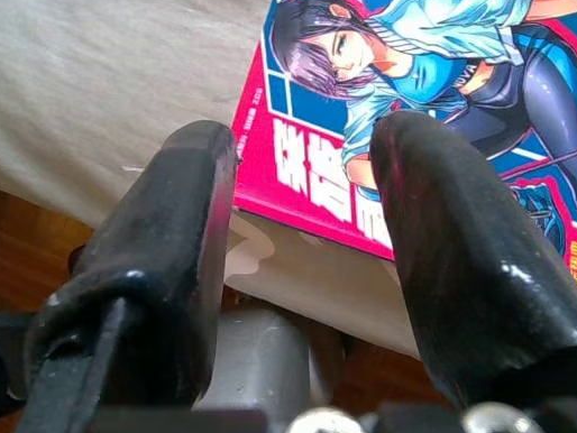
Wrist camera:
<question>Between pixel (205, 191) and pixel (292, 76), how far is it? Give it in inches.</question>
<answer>about 6.9 inches</answer>
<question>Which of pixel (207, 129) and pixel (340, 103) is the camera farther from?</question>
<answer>pixel (340, 103)</answer>
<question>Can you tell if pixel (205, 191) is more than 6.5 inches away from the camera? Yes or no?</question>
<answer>no</answer>
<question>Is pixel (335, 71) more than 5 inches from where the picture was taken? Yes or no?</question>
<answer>yes</answer>
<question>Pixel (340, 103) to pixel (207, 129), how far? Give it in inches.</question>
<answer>about 5.9 inches</answer>
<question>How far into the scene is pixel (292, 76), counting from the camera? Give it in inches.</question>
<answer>about 9.0 inches</answer>
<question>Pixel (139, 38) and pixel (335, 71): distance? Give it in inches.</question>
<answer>about 4.1 inches</answer>
